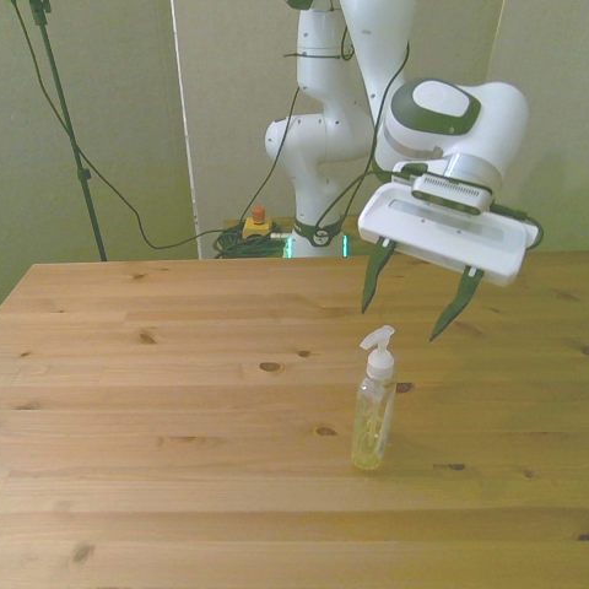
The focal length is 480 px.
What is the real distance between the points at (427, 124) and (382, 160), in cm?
10.7
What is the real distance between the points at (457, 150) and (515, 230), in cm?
12.5
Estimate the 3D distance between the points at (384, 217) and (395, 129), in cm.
11.9
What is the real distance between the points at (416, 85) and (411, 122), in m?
0.051
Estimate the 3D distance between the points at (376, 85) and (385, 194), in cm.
23.3
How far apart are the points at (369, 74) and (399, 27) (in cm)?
7.3
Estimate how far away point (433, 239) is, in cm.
58.7
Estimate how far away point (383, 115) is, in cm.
74.6
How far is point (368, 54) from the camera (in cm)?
73.4
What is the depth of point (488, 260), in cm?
55.7
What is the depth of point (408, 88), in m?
0.618
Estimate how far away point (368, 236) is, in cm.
63.5
